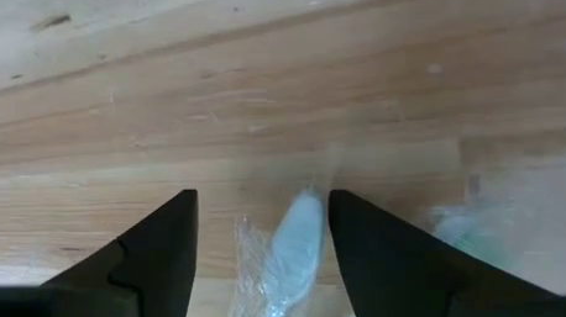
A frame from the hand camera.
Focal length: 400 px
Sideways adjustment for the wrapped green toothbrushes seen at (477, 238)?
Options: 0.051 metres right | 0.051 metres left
0.051 metres right
